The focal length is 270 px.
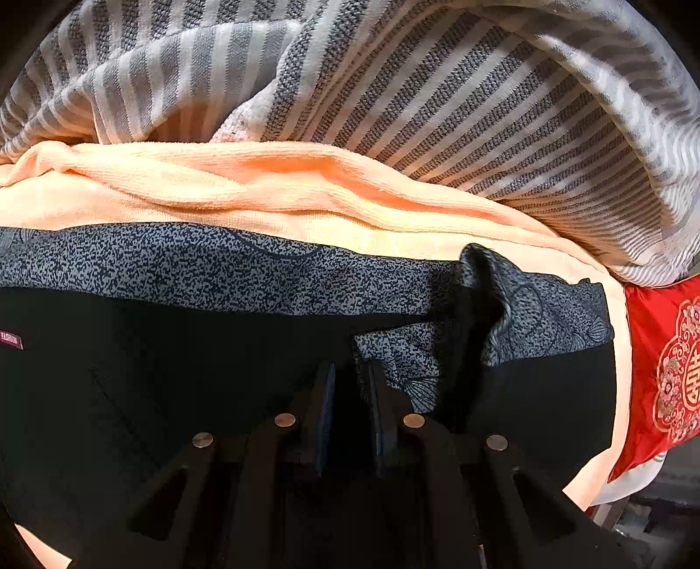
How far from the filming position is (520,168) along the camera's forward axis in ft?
0.48

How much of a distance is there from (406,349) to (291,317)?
0.221 ft

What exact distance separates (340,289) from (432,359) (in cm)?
6.9

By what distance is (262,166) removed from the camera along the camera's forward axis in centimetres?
13.0

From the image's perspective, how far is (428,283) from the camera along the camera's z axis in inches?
6.63

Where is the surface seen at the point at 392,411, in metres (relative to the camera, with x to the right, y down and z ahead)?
(0.016, 0.039, 0.087)

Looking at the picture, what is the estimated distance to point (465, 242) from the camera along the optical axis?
7.71 inches

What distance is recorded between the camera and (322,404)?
3.64 inches

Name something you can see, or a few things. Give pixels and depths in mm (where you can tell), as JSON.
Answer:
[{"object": "small magenta label", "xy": [11, 339]}, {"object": "grey-and-white striped cloth", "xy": [438, 110], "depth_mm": 117}, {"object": "peach towel", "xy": [219, 197], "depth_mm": 123}, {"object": "blue-grey patterned waistband", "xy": [219, 272], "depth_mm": 121}]

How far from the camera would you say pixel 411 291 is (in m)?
0.17

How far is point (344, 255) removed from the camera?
0.505 ft

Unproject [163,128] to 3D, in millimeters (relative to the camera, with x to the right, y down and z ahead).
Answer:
(-99, -91, 99)

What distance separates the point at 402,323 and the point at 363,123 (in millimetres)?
122

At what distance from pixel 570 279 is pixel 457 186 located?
7.04 inches

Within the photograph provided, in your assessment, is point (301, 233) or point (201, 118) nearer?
point (201, 118)

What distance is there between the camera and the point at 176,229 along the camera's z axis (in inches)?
4.23

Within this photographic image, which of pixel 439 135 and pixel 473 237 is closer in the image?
pixel 439 135
